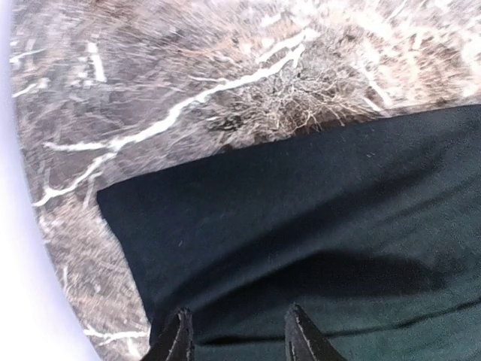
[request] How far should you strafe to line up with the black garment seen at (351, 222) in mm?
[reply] Right by 70 millimetres
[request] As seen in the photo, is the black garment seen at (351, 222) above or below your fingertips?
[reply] Above
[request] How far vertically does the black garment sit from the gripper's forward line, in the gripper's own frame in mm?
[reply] Up by 4 millimetres
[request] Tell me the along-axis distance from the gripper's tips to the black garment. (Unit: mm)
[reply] Approximately 63 millimetres
